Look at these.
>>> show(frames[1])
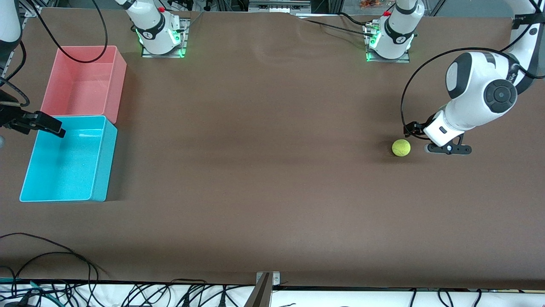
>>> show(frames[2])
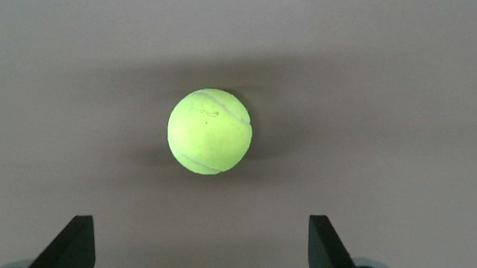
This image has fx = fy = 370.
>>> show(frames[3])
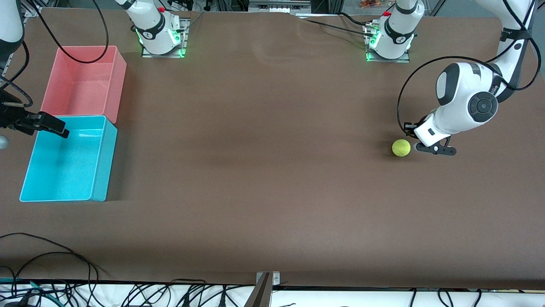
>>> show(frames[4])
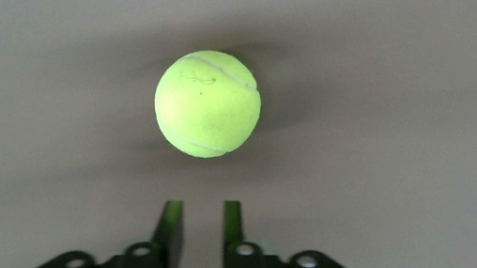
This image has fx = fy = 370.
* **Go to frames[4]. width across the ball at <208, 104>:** 0.063 m
